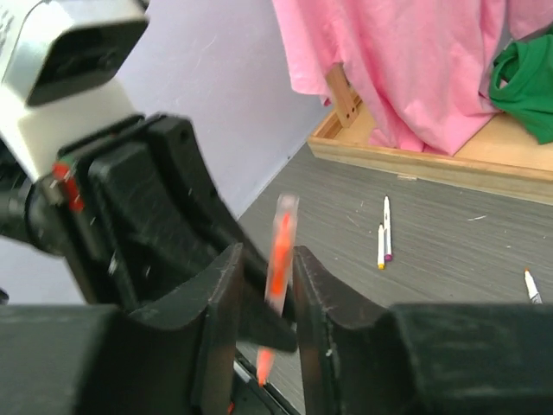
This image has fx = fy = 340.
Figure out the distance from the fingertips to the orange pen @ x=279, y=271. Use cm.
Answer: 1.0cm
